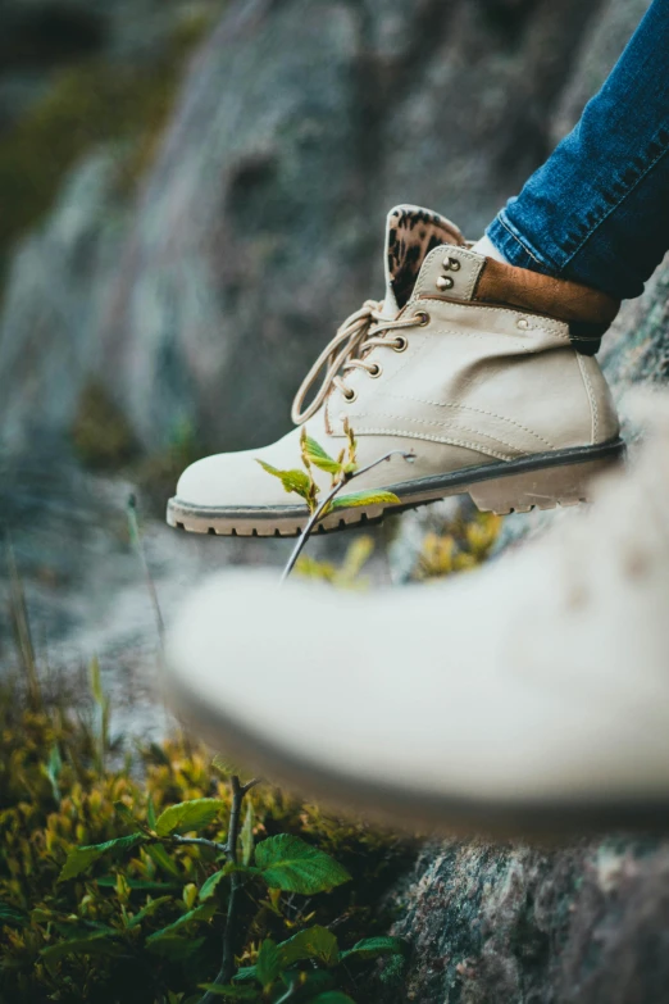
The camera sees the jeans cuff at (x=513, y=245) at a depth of 57.5 centimeters.
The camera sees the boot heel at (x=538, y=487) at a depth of 59.4 centimeters.
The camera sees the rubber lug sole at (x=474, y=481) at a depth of 60.6 centimeters.
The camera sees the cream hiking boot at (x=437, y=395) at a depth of 60.4 centimeters.
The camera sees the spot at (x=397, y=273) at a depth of 61.8 centimeters.
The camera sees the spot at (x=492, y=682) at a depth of 36.0 centimeters.
